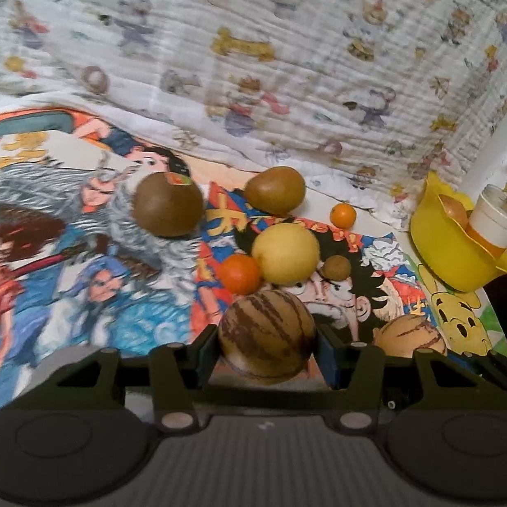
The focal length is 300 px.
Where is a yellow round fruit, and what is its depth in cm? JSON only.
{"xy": [285, 250], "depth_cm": 24.7}
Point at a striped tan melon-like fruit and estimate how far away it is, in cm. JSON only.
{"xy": [267, 332], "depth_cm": 13.8}
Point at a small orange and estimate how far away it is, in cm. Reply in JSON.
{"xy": [239, 274], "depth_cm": 23.8}
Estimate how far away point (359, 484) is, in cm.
3.8
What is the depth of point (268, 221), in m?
0.335
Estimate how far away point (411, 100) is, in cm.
33.5
